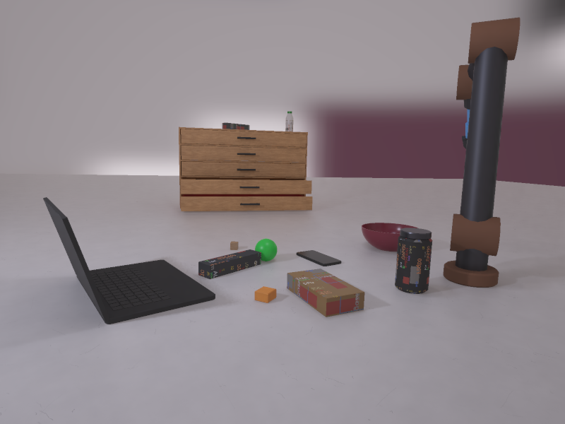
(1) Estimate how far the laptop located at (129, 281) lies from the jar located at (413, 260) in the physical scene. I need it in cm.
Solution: 65.6
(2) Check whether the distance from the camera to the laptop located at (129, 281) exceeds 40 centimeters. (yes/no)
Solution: Yes.
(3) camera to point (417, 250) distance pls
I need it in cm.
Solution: 83.7
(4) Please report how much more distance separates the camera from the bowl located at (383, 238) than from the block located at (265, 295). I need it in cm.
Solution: 41.5
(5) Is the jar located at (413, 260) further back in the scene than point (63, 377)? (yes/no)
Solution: Yes.
